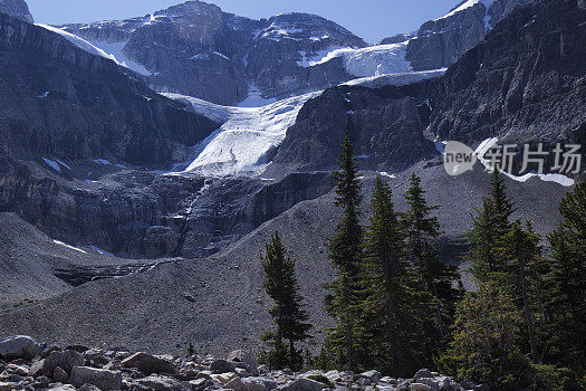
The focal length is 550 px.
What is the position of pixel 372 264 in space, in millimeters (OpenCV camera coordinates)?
(4502, 3939, 32448)

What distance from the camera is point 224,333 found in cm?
7213

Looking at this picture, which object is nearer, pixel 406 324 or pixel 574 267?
pixel 406 324

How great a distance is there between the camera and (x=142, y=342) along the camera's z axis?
68.5 meters

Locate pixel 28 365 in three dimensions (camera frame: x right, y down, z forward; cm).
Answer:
(-593, 381, 1201)

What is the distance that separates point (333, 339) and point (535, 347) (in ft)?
41.0

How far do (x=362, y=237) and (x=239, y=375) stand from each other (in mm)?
25279

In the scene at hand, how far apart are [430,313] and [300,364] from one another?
9.55 m

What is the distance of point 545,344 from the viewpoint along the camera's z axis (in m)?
33.4

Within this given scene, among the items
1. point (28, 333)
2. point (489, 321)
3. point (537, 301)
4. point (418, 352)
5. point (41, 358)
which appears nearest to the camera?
point (41, 358)

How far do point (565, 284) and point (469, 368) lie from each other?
15.0 m

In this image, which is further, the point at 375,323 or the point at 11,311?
the point at 11,311

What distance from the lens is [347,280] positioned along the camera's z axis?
3713cm

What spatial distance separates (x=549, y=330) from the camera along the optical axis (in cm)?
3487

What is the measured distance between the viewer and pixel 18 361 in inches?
487

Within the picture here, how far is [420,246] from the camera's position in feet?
130

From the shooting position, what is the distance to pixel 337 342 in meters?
36.8

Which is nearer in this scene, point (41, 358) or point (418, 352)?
point (41, 358)

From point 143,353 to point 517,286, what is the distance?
24.5m

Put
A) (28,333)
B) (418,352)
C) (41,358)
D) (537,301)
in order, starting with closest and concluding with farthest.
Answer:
1. (41,358)
2. (418,352)
3. (537,301)
4. (28,333)

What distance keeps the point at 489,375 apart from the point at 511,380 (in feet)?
2.90

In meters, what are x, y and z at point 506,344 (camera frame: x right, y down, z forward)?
(8.89, 6.23, 24.35)

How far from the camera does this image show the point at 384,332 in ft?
105
